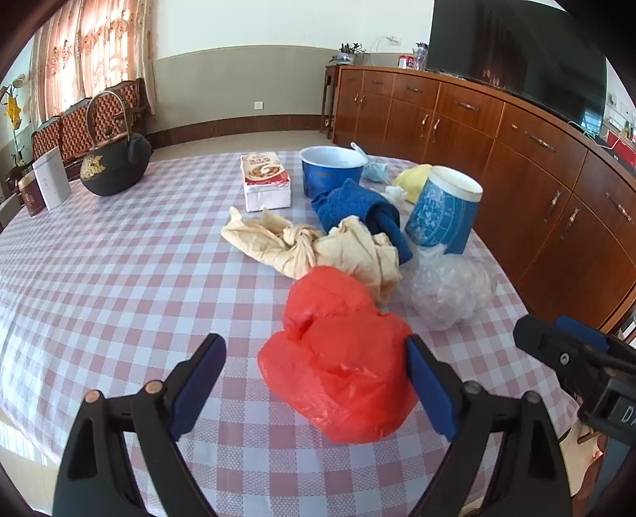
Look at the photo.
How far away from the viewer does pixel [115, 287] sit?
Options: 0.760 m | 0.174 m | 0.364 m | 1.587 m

0.174 m

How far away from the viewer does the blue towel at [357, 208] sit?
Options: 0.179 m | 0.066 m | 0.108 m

0.179 m

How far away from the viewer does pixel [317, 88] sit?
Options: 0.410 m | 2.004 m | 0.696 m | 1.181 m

2.004 m

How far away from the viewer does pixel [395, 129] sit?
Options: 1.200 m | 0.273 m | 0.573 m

1.200 m

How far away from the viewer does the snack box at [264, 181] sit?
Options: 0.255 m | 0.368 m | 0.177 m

0.255 m

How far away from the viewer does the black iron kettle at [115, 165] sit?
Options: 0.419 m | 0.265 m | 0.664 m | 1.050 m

0.265 m

